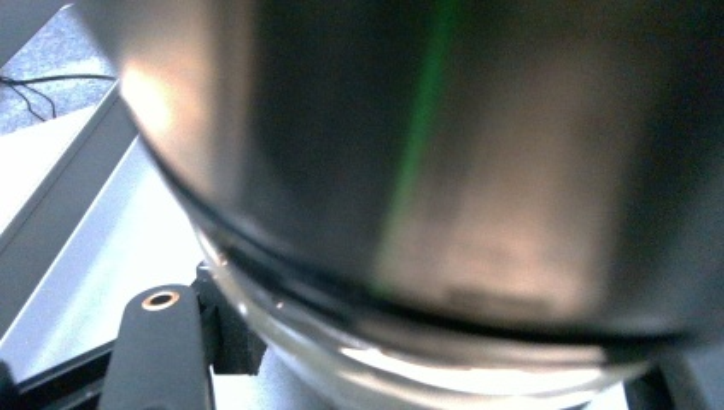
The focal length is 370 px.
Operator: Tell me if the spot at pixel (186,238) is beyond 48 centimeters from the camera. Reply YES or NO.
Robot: NO.
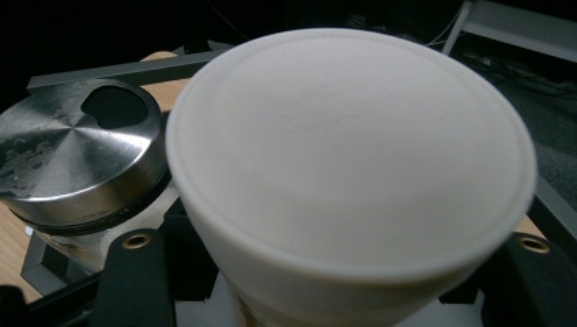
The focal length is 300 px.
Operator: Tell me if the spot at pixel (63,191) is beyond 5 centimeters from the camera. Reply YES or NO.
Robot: YES.
